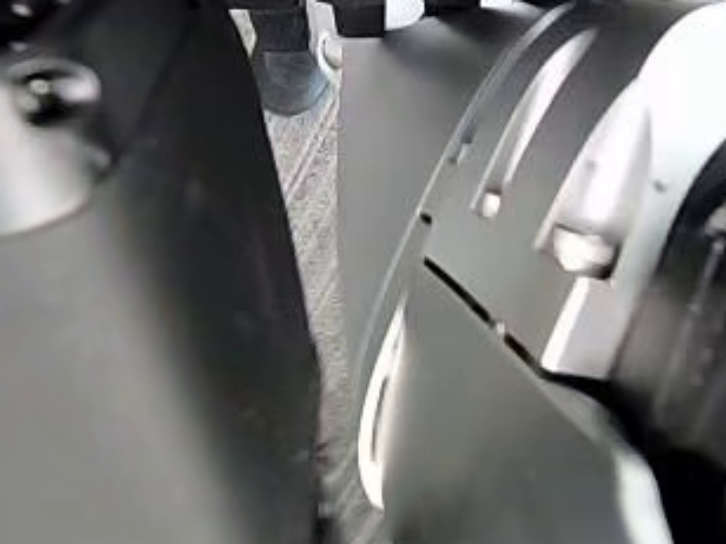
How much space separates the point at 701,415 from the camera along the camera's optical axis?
0.089 metres

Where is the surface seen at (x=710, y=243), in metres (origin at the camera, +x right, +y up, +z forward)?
(0.047, 0.004, 0.096)

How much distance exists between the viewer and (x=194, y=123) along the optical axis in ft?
0.196

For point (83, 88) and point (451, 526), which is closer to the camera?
point (83, 88)

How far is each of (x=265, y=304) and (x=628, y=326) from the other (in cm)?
5.6

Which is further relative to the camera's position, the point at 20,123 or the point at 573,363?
the point at 573,363

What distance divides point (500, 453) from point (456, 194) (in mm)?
51

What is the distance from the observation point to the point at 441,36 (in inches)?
6.60

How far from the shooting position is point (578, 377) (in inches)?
4.00

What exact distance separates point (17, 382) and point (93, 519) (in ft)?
0.047

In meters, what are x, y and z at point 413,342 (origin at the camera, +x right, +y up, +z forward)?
(0.010, -0.013, 0.135)

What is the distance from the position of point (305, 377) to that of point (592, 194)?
0.052m

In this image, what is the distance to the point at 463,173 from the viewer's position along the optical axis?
13.4 cm

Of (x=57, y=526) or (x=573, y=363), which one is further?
(x=573, y=363)

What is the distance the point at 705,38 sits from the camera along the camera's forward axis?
0.105 metres

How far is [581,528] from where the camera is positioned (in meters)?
0.086

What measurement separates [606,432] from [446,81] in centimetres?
9.3

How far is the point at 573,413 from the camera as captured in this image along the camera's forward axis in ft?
0.307

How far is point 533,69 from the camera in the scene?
125 millimetres

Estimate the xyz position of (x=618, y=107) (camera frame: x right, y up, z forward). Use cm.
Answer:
(3.9, 2.5, 10.5)

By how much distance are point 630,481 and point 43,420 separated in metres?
0.060
